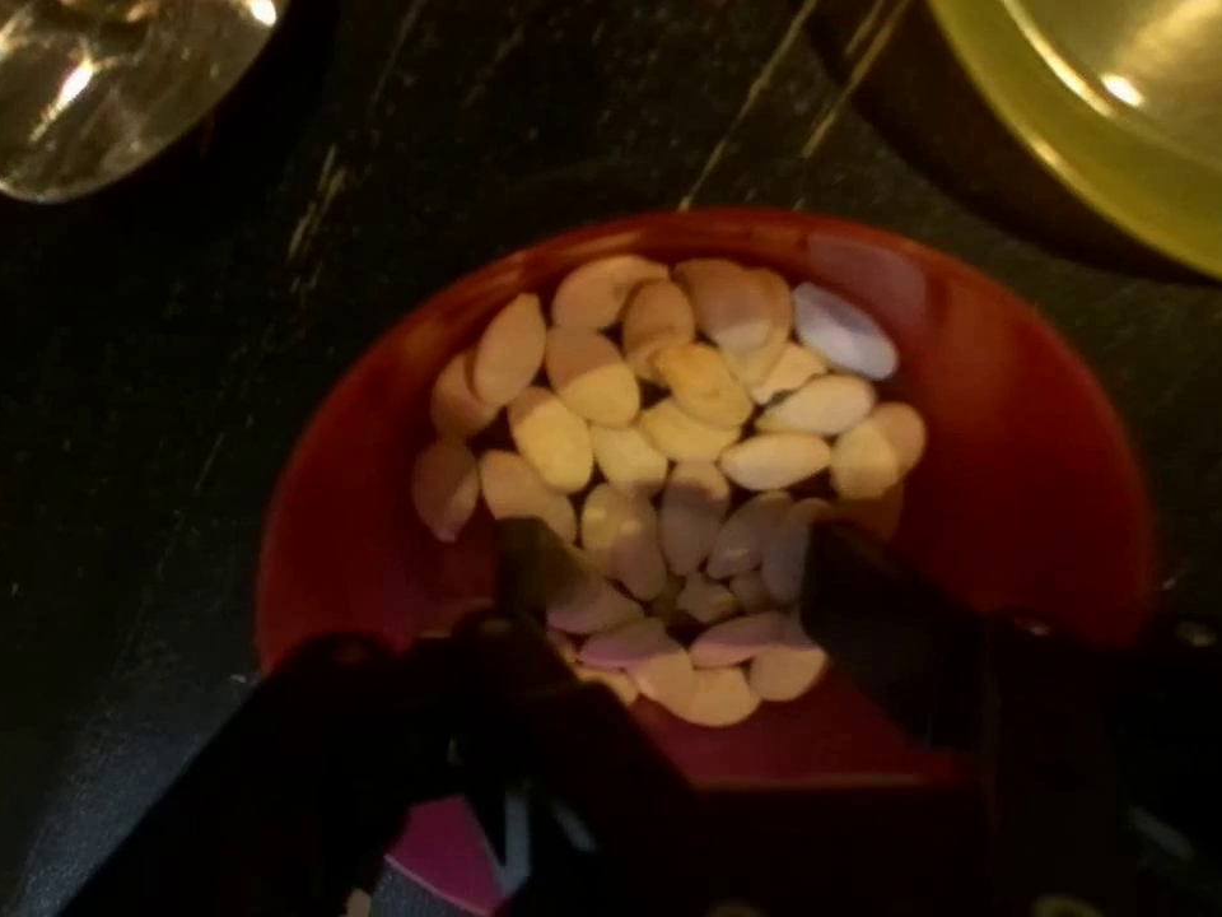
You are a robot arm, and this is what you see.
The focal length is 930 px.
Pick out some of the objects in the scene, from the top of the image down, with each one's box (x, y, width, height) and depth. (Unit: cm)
red bowl: [257, 209, 898, 703], 15.1 cm
pale seed: [551, 253, 117, 77], 15.0 cm
pale seed: [675, 259, 99, 93], 14.6 cm
pale seed: [621, 280, 75, 102], 14.8 cm
pale seed: [793, 283, 106, 98], 14.8 cm
pale seed: [471, 293, 75, 113], 15.3 cm
pale seed: [545, 326, 95, 101], 15.2 cm
pale seed: [653, 343, 101, 85], 14.9 cm
pale seed: [430, 350, 69, 91], 15.8 cm
pale seed: [755, 374, 122, 63], 15.3 cm
pale seed: [507, 386, 86, 107], 15.6 cm
pale seed: [636, 399, 105, 63], 15.5 cm
pale seed: [589, 425, 79, 73], 15.8 cm
pale seed: [719, 433, 112, 57], 15.6 cm
pale seed: [411, 439, 69, 104], 16.1 cm
pale seed: [479, 450, 98, 94], 15.9 cm
pale seed: [659, 462, 72, 112], 16.1 cm
pale seed: [705, 490, 88, 89], 16.2 cm
pale seed: [689, 611, 103, 58], 16.9 cm

